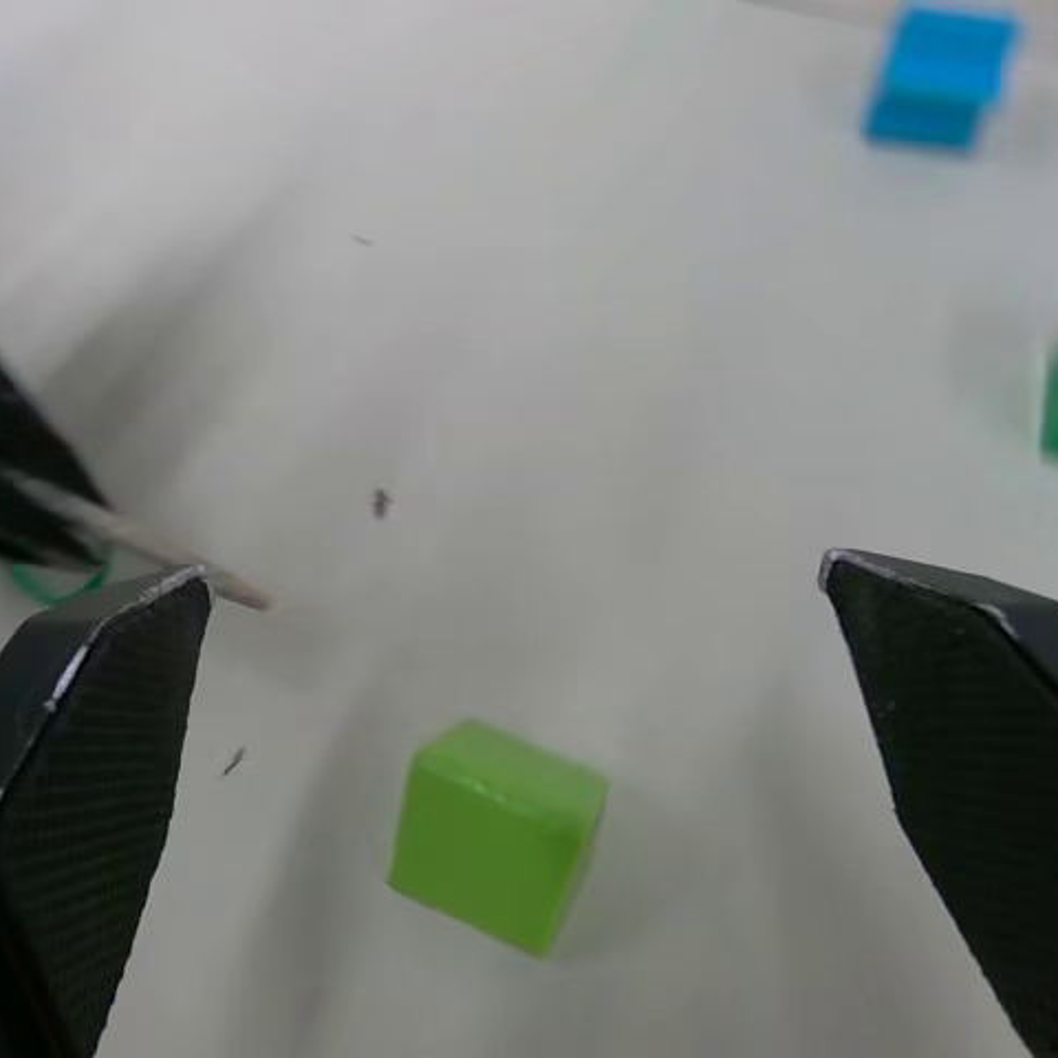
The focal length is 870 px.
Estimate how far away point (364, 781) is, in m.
0.156
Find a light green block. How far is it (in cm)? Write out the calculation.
Location: (503, 814)
Edge pixels: (406, 793), (582, 869)
Apparent span = √((582 - 406)² + (869 - 793)²) = 192 px
True span ≈ 2.9 cm
Depth = focal length · true span / apparent span = 870 · 2.9 / 192 = 13.1 cm
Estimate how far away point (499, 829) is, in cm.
12.8
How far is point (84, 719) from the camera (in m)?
0.067
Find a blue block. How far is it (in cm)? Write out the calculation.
Location: (944, 71)
Edge pixels: (883, 63), (1001, 93)
Apparent span = √((1001 - 883)² + (93 - 63)²) = 122 px
True span ≈ 3.2 cm
Depth = focal length · true span / apparent span = 870 · 3.2 / 122 = 22.8 cm
